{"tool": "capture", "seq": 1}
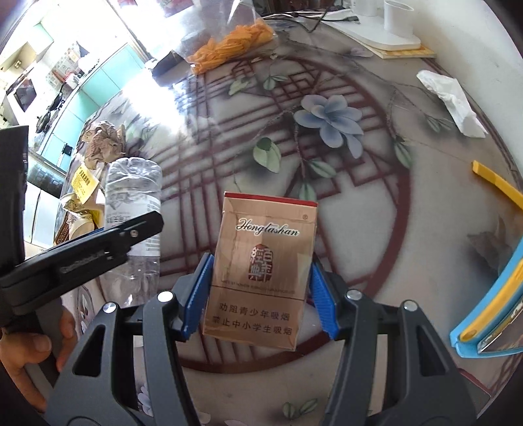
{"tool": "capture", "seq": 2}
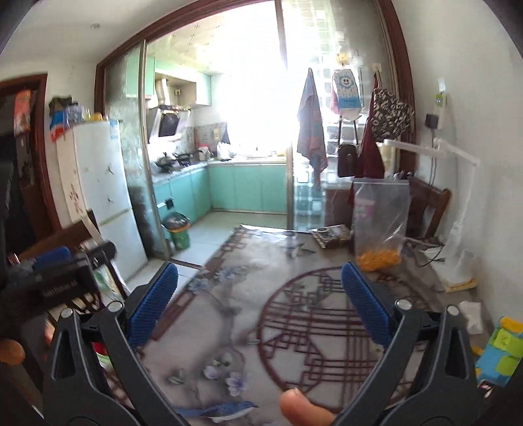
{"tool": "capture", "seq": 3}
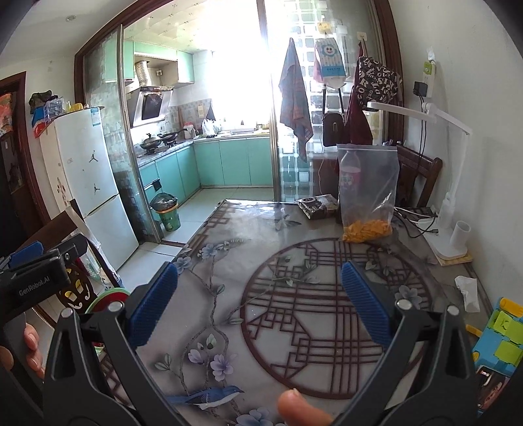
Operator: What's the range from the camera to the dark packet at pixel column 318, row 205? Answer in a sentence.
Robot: The range from the camera to the dark packet at pixel column 318, row 205 is 66.3 cm.
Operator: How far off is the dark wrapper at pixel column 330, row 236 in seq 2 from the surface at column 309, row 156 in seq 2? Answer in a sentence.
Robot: The Euclidean distance from the surface at column 309, row 156 in seq 2 to the dark wrapper at pixel column 330, row 236 in seq 2 measures 55.5 cm.
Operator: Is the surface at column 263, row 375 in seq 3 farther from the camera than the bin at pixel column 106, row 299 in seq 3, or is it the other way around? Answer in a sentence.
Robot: Of the surface at column 263, row 375 in seq 3 and the bin at pixel column 106, row 299 in seq 3, the more distant from the viewpoint is the bin at pixel column 106, row 299 in seq 3.
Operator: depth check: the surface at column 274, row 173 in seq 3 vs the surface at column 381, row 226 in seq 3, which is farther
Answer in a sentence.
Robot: From the camera's viewpoint, the farther of the surface at column 274, row 173 in seq 3 and the surface at column 381, row 226 in seq 3 is the surface at column 274, row 173 in seq 3.
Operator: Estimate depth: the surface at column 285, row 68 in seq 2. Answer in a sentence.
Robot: The distance from the camera to the surface at column 285, row 68 in seq 2 comes out to 100.4 cm.
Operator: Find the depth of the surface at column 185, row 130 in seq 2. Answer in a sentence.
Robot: The camera sees the surface at column 185, row 130 in seq 2 at a depth of 309.9 cm.
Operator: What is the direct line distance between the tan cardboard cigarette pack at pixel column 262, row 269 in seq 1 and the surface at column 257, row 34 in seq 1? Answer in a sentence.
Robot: The estimated distance from the surface at column 257, row 34 in seq 1 to the tan cardboard cigarette pack at pixel column 262, row 269 in seq 1 is 35.4 cm.
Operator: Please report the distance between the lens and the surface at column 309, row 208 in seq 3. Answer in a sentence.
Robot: By my estimate, the surface at column 309, row 208 in seq 3 is 65.2 cm from the camera.
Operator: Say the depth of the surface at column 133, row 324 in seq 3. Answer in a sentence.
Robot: The depth at the surface at column 133, row 324 in seq 3 is 6.2 cm.
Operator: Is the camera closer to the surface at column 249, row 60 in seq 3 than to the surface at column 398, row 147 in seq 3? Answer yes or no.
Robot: No.
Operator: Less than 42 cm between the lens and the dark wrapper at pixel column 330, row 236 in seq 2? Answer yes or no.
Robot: No.
